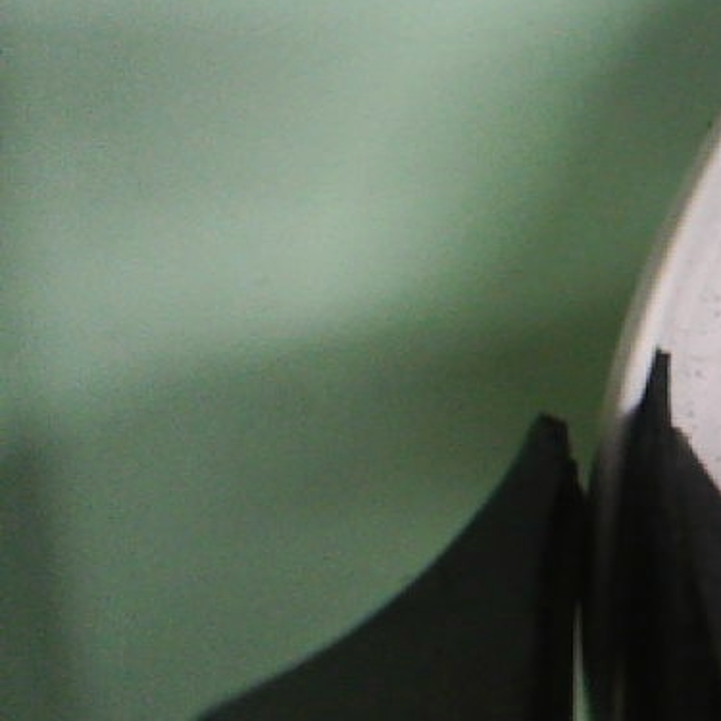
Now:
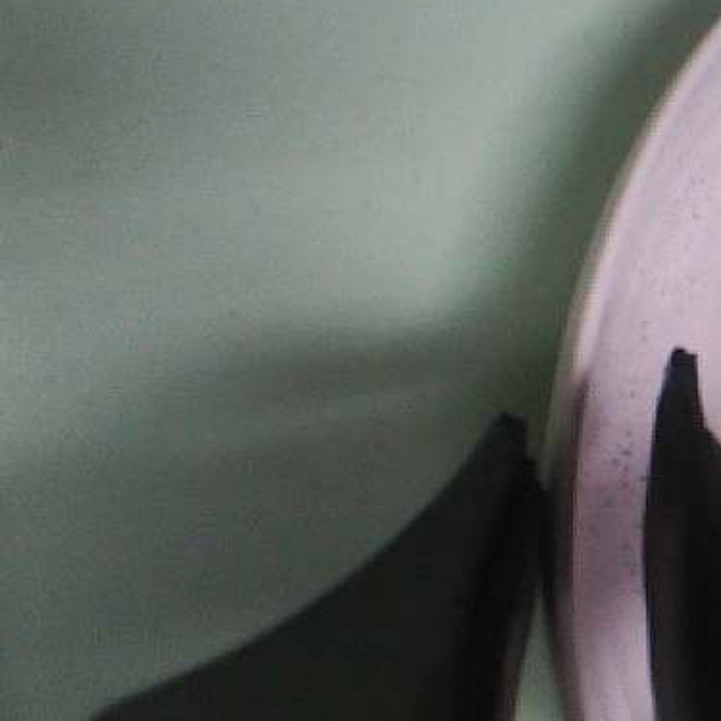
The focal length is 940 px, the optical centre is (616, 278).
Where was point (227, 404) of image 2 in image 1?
[294, 352]
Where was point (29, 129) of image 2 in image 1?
[140, 144]
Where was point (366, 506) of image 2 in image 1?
[403, 433]
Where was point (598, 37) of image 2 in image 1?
[574, 59]
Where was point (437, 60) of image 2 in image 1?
[444, 82]
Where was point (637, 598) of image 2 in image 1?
hidden
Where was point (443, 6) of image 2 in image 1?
[447, 40]
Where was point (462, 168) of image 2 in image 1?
[468, 167]
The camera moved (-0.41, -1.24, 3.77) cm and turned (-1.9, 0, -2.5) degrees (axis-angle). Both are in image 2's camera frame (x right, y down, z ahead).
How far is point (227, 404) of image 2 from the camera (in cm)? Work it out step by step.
Same point in image 1: (294, 352)
Lens distortion: small
Without the rotation = (294, 352) rotated by (1.9, 0, 2.5) degrees = (292, 307)
Shift in y = 307 − 404 = -97 px
Pixels from centre = 307 − 278 = 29 px
Depth = (focal length × move down − pixels from centre × move ahead) / shift = (940 × (-1.24) − 29 × 3.77) / (-97) = (-1165.6 − 109.33) / (-97) = -1274.93 / (-97) = 13.1 cm
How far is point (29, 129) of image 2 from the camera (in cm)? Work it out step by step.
Same point in image 1: (140, 144)
Lens distortion: small
Without the rotation = (140, 144) rotated by (1.9, 0, 2.5) degrees = (144, 91)
Shift in x = 144 − 29 = 115 px
Pixels from centre = 144 − 616 = -472 px
Depth = (focal length × move right − pixels from centre × move ahead) / shift = (940 × (-0.41) − (-472) × 3.77) / 115 = (-385.4 − (-1779.44)) / 115 = 1394.04 / 115 = 12.1 cm
